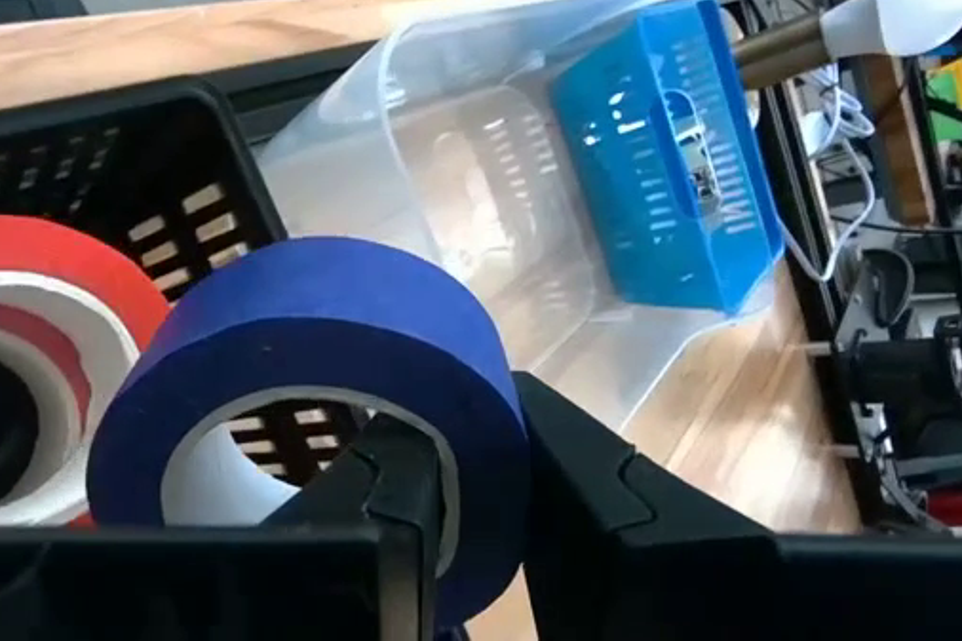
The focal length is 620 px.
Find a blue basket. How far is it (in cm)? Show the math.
Location: (647, 97)
Opposite edges: (625, 24), (710, 306)
Apparent size = √((710 − 625)² + (306 − 24)²) = 295 px
True size ≈ 13.6 cm
Depth = focal length × true size / apparent size = 620 × 13.6 / 295 = 28.6 cm
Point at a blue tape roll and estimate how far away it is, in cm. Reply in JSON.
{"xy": [329, 318], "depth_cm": 7.2}
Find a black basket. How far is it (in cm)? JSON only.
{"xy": [124, 164], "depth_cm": 12.9}
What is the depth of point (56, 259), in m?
0.103
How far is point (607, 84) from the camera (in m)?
0.285
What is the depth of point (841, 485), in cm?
57.7
